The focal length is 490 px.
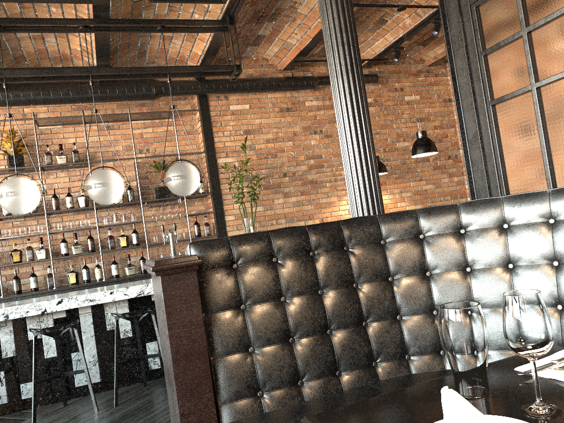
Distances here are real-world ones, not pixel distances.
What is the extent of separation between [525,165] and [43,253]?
5406mm

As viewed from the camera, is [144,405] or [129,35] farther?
[129,35]

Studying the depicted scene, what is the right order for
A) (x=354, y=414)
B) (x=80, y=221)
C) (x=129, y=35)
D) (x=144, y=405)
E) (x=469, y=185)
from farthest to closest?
(x=80, y=221) → (x=129, y=35) → (x=144, y=405) → (x=469, y=185) → (x=354, y=414)

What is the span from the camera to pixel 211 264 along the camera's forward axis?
2029 millimetres

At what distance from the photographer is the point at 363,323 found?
7.12ft

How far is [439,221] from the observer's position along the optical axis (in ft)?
7.37

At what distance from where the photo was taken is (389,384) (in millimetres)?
2012

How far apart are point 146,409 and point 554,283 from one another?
301 cm

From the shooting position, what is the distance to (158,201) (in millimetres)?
6669

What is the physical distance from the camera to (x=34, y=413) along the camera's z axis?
369 cm

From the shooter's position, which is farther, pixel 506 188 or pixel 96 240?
pixel 96 240

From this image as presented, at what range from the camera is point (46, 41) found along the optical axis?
5.52 m

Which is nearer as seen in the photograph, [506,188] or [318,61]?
[506,188]

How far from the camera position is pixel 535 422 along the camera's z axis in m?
0.95

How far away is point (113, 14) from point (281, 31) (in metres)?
2.16

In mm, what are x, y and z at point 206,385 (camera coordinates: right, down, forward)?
(-289, 665, 1862)

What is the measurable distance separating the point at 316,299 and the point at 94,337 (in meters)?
2.97

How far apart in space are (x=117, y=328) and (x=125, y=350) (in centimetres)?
44

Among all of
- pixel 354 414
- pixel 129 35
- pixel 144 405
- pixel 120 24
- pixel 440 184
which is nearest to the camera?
pixel 354 414

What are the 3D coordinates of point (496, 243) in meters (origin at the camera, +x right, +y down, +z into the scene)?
(0.93, 0.14, 2.12)

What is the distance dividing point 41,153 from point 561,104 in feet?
19.4

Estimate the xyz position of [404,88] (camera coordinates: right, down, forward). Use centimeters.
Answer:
(194, -195, 775)

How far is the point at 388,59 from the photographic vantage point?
7698mm
